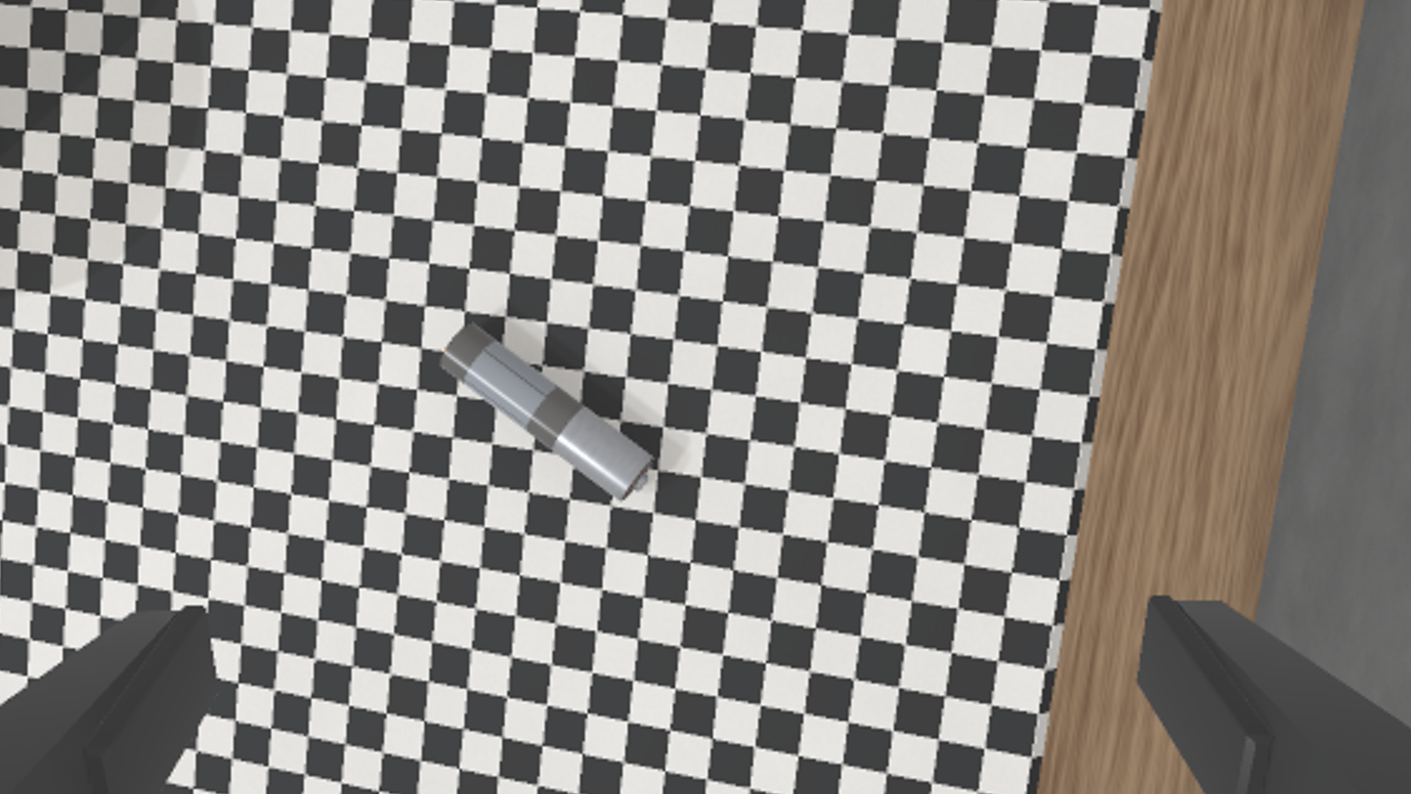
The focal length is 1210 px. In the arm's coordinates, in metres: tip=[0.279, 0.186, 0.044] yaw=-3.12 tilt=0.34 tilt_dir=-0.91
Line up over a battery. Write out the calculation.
Battery: at (546, 413)
Going straight down, the gripper lands at: (807, 446)
Offset right in the picture: about -0.048 m
Offset up in the picture: about 0.007 m
Picture right, in the arm's axes = (cos(yaw), sin(yaw)) = (cos(-3.12), sin(-3.12)) = (-1.000, -0.022)
Picture up, in the arm's axes = (-sin(yaw), cos(yaw)) = (0.022, -1.000)
Move = offset right * picture right + offset up * picture up = -0.048 * (-1.000, -0.022) + 0.007 * (0.022, -1.000) = (0.048, -0.006) m
Target = tip + move = (0.279, 0.186) + (0.048, -0.006) = (0.327, 0.180) m
Length of the move = sqrt(0.048^2 + (-0.006)^2) = 0.048 m
Lined up before the move (within 0.02 m)? 0.048 >= 0.02, so no
